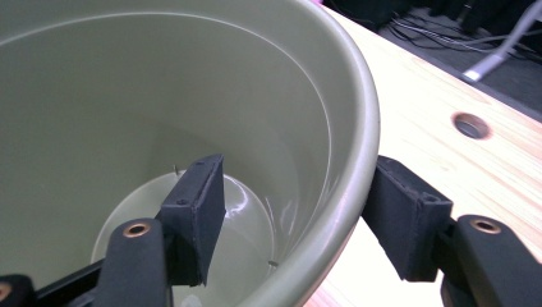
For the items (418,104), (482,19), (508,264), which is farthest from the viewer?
(482,19)

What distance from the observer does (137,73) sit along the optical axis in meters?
0.193

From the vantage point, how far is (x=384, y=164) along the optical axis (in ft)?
0.281

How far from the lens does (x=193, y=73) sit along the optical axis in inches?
7.68

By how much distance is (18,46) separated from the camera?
0.522ft

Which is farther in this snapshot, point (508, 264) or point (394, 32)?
point (394, 32)

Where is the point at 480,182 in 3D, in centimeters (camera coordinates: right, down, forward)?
(24.4, 3.4, 32.1)

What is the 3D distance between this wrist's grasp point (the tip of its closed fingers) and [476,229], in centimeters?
6.4

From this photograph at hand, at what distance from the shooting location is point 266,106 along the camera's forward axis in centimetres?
18.4

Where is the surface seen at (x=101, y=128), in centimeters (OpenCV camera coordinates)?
(-12.1, -1.8, 19.8)

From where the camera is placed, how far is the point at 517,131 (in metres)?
0.376

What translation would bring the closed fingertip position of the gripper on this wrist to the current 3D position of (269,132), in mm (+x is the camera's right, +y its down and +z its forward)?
(-10, -21, 76)

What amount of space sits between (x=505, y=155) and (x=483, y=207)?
97 millimetres

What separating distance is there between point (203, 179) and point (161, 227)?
0.020 meters

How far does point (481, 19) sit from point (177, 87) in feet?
7.215

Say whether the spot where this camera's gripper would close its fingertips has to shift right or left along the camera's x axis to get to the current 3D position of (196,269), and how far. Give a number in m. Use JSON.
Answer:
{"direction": "left", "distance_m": 0.028}

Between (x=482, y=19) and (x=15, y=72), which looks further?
(x=482, y=19)

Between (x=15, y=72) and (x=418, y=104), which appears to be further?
(x=418, y=104)

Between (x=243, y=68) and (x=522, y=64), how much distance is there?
2.137m

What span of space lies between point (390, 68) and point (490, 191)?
23.0 centimetres

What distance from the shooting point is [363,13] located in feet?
5.309

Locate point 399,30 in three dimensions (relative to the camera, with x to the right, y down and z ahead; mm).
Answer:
(834, -797, 1787)

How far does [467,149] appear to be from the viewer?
0.352 metres

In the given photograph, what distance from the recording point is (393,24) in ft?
5.944

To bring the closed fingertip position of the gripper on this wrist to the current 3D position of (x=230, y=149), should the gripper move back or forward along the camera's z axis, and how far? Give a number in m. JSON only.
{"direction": "forward", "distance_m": 0.101}

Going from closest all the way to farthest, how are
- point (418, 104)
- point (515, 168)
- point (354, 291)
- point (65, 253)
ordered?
1. point (65, 253)
2. point (354, 291)
3. point (515, 168)
4. point (418, 104)

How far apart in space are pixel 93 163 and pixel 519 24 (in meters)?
2.056
